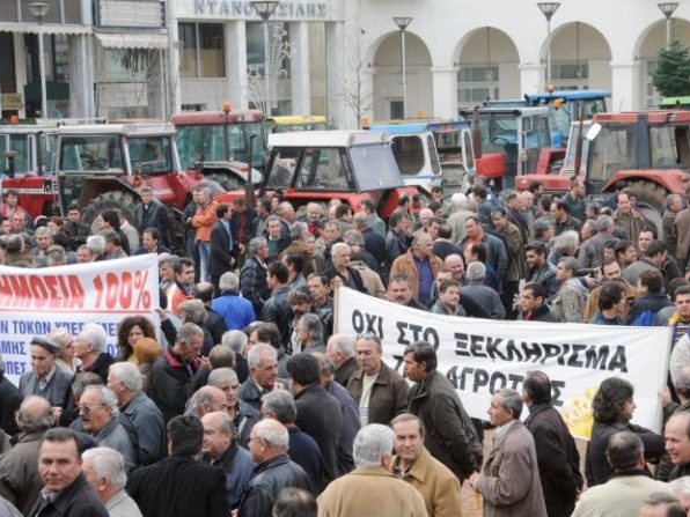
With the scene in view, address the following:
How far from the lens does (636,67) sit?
49641 mm

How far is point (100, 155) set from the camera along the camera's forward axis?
952 inches

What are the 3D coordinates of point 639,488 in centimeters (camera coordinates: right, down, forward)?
(142, 111, 704)

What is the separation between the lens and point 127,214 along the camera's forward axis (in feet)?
70.3

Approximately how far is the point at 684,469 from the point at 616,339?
2473 millimetres

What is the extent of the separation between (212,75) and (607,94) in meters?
19.9

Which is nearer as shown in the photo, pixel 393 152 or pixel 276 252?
pixel 276 252

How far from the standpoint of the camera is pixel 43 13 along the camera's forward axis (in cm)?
4082

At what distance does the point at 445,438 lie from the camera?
29.1 ft

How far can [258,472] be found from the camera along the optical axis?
24.9ft

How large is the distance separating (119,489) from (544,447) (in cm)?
244

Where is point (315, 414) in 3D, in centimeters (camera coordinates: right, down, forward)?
(-18, 93, 873)

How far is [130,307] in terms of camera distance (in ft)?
37.9

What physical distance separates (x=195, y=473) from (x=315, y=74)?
153 ft

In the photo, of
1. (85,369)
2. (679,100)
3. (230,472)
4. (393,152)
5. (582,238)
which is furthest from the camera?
(679,100)

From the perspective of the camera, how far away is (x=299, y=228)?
48.6ft

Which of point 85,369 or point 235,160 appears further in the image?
point 235,160

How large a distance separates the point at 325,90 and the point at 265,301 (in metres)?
39.9

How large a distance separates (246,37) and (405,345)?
4083 cm

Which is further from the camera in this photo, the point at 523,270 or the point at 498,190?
the point at 498,190

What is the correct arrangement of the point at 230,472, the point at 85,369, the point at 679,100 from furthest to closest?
the point at 679,100, the point at 85,369, the point at 230,472

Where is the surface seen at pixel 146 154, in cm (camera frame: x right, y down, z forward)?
(-332, -174, 2458)

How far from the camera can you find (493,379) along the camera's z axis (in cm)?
1037
